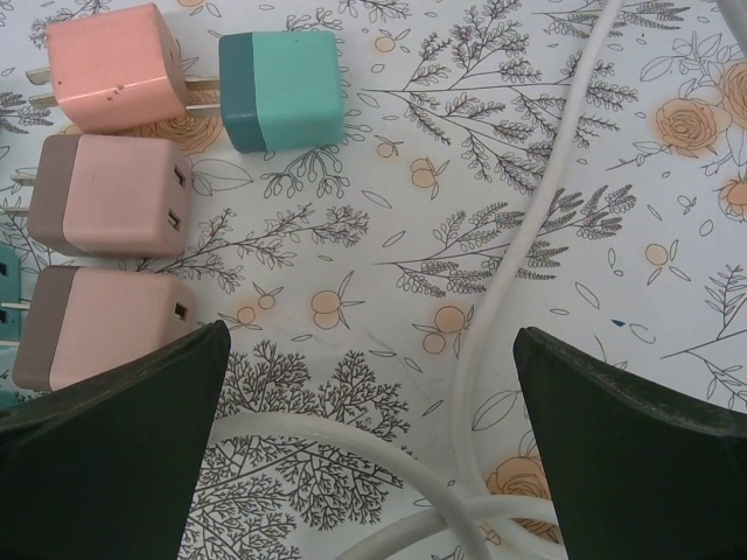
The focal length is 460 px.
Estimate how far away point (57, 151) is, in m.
0.16
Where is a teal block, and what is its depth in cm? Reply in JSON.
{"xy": [8, 259], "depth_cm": 17.0}
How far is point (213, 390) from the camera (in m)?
0.14
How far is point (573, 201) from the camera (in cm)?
19.0
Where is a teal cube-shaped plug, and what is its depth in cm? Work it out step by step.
Pixel: (281, 92)
Edges: (221, 94), (340, 87)
Size in pixels = sqrt((340 - 221)^2 + (94 - 87)^2) = 119 px
Actual size ≈ 4.4 cm
Depth = focal length * actual size / size in pixels = 460 * 4.4 / 119 = 17.0 cm
